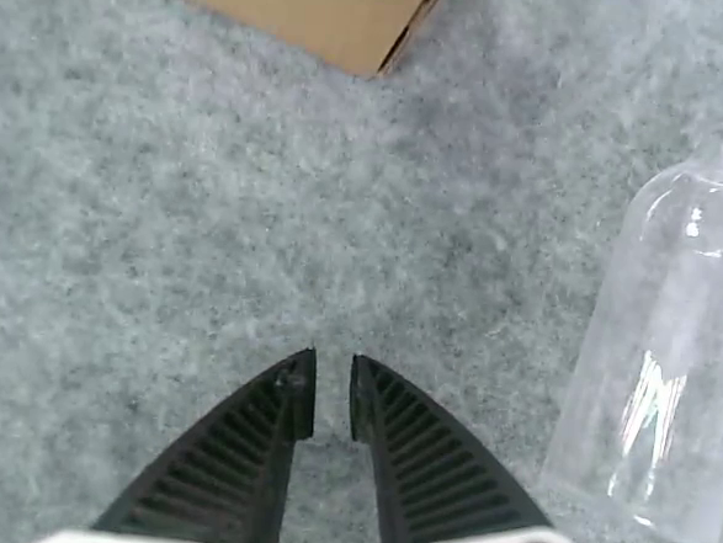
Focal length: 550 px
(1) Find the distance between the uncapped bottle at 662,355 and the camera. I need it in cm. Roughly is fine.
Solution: Estimated at 16 cm.
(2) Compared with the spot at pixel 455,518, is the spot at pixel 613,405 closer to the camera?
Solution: no
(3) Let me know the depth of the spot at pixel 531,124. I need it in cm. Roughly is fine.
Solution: Somewhere near 16 cm.
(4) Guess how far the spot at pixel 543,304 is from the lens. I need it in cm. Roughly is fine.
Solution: Estimated at 16 cm.
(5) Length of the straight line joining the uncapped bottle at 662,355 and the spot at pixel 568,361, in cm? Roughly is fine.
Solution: It's about 3 cm.
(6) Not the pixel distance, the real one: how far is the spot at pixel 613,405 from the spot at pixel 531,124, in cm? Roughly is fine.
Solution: Close to 8 cm.
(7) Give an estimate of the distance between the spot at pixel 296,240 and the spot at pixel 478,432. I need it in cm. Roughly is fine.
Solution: Looks like 7 cm.
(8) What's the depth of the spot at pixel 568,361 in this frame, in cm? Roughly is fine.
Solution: That's 16 cm.
